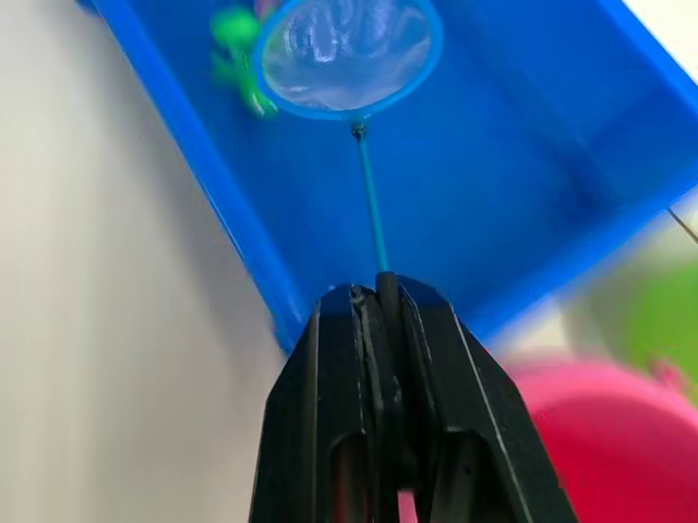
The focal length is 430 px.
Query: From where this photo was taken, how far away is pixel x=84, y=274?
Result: 0.193 meters
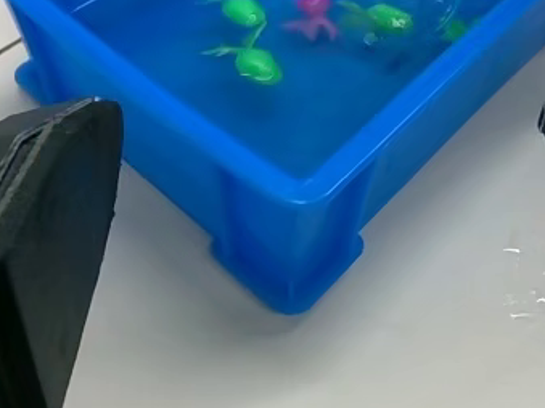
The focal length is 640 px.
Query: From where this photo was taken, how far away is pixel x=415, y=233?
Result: 0.251 meters
